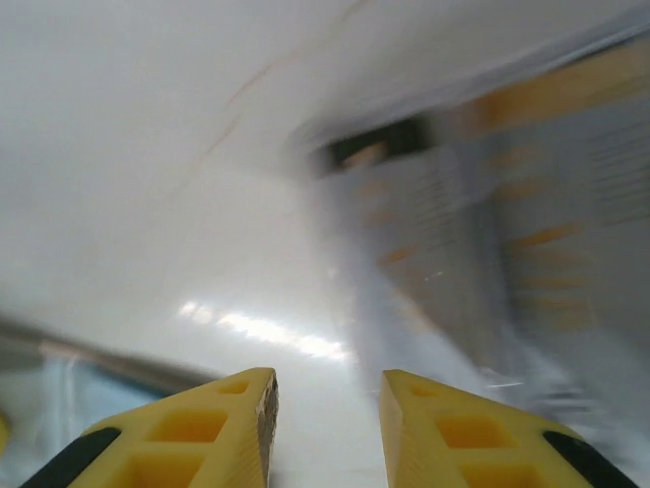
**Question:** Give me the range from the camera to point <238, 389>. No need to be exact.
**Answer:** 8 cm

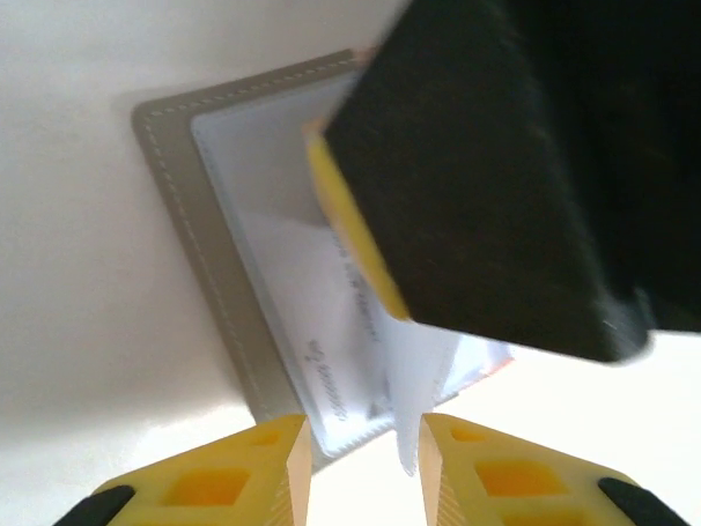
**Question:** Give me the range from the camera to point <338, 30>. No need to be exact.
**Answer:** 12 cm

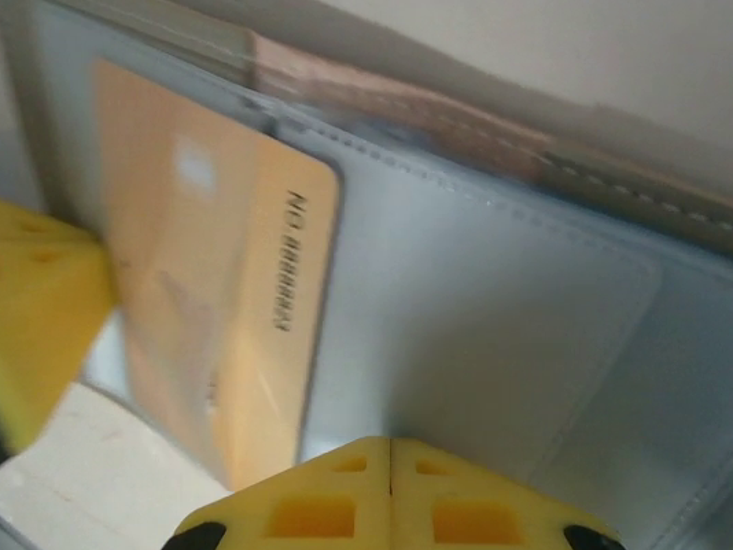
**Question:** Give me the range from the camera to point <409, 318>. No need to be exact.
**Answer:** 9 cm

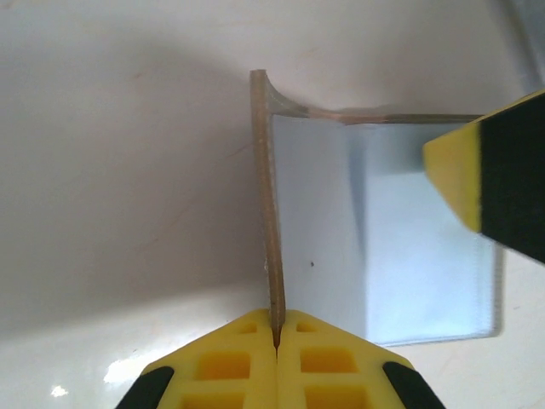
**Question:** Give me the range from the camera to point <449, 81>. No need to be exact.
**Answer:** 16 cm

